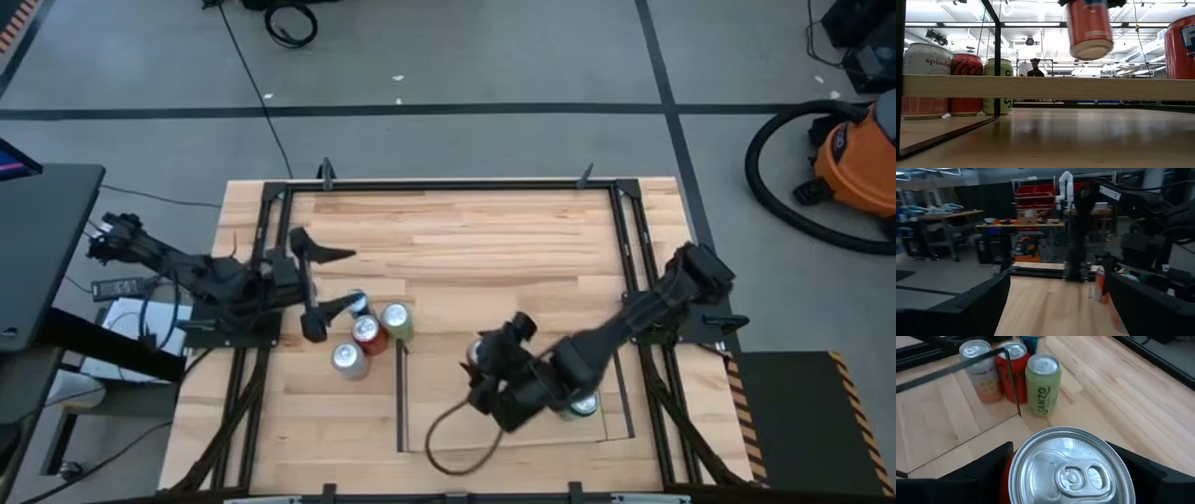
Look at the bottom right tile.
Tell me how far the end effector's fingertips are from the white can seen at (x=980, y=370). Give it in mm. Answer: roughly 238 mm
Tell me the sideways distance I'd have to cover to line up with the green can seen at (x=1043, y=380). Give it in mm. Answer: left: 13 mm
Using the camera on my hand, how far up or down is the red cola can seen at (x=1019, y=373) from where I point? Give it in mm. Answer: up: 40 mm
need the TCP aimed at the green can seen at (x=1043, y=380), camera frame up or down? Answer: up
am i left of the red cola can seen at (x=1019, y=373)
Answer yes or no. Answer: no
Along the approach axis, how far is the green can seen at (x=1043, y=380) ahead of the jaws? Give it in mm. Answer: roughly 161 mm
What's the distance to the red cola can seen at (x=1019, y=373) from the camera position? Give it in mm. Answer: roughly 280 mm
